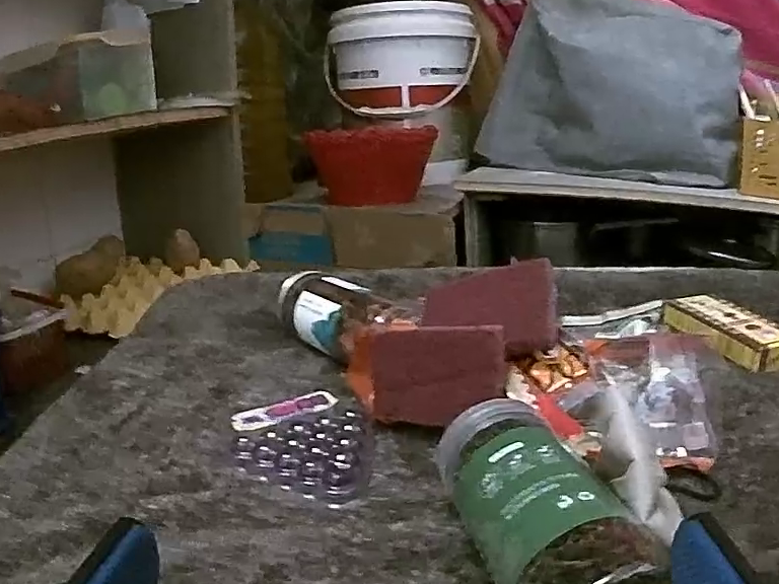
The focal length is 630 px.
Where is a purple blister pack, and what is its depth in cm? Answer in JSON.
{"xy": [305, 459], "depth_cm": 33.7}
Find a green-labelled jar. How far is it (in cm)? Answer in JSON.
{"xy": [544, 525], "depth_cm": 20.8}
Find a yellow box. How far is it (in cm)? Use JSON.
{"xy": [731, 333], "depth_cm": 44.7}
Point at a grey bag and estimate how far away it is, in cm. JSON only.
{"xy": [615, 79], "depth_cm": 95.8}
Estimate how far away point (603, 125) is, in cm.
100.7
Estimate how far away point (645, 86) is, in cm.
94.0
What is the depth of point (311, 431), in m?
0.36
